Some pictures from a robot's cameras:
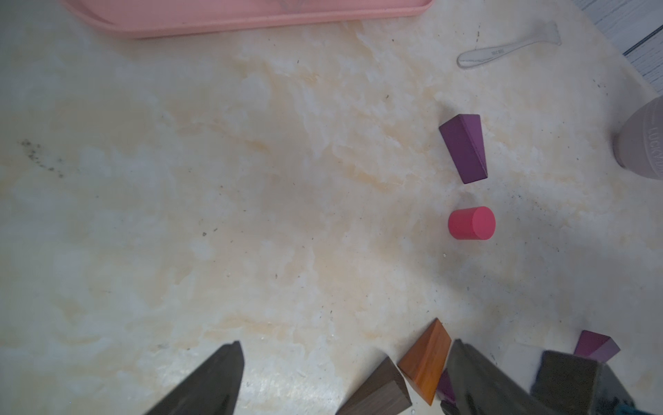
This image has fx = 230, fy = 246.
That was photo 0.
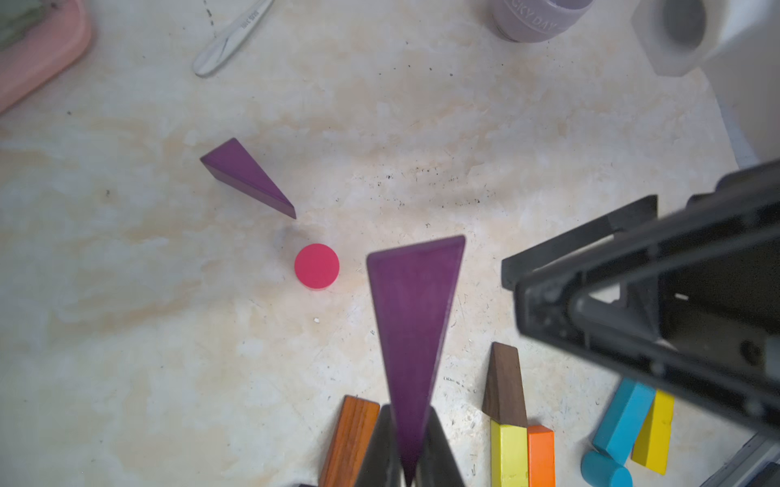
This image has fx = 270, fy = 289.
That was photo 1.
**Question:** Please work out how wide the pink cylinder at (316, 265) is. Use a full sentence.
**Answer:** The physical width of the pink cylinder at (316, 265) comes out to 0.030 metres.

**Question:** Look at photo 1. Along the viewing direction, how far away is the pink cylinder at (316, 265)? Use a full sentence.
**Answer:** The estimated depth of the pink cylinder at (316, 265) from the camera is 0.187 metres.

